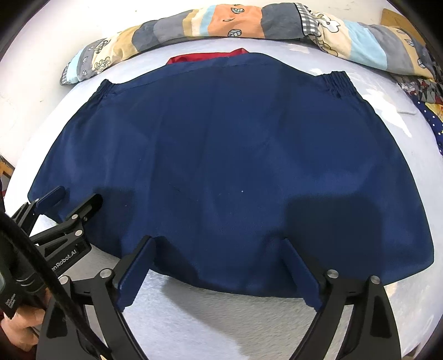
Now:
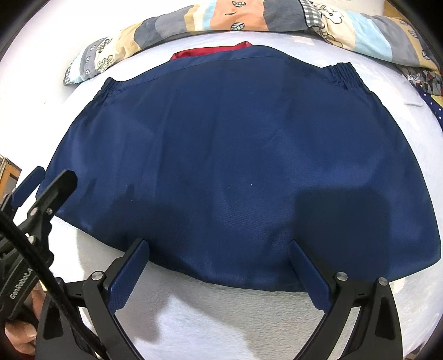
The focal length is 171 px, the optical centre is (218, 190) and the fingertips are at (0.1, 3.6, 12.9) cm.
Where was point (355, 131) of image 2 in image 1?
[346, 138]
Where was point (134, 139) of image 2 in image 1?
[127, 144]
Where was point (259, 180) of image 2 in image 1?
[248, 189]
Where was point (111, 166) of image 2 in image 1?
[104, 169]
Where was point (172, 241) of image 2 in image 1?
[162, 246]
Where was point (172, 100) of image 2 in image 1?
[166, 105]
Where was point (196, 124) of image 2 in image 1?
[188, 129]
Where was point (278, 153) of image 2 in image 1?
[268, 161]
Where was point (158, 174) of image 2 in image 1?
[151, 182]
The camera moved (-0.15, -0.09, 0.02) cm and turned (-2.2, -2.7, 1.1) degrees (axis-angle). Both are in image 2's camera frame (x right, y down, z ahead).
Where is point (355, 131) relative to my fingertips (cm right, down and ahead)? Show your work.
Same point in image 1: (346, 138)
Lens distortion: too large to triangulate
Estimated depth ≈ 11.9 cm
Right of the camera ≈ 13.4 cm
Down from the camera ≈ -5.7 cm
Offset = (right, down, depth) − fingertips = (13.4, -5.7, 11.9) − (0.1, 3.6, 12.9) = (13.3, -9.3, -1.0) cm
Between the fingers? no
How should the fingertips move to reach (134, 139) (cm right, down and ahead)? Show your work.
Same point in image 1: (127, 144)
Lens distortion: too large to triangulate
Estimated depth ≈ 17.6 cm
Right of the camera ≈ -9.9 cm
Down from the camera ≈ -5.9 cm
Offset = (right, down, depth) − fingertips = (-9.9, -5.9, 17.6) − (0.1, 3.6, 12.9) = (-10.0, -9.5, 4.7) cm
Between the fingers? no
